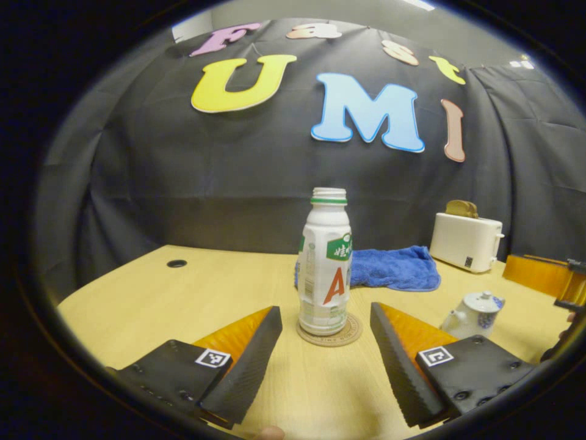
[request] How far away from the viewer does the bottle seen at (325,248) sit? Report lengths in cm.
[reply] I'd say 20 cm.
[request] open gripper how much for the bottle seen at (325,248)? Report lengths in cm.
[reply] About 6 cm across.
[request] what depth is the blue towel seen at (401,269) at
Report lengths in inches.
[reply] I'd estimate 17 in.
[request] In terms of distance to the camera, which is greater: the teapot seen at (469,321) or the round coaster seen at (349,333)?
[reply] That would be the round coaster.
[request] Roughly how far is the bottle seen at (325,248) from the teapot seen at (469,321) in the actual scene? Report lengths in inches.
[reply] I'd say 9 in.
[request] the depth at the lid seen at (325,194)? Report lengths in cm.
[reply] The depth is 20 cm.
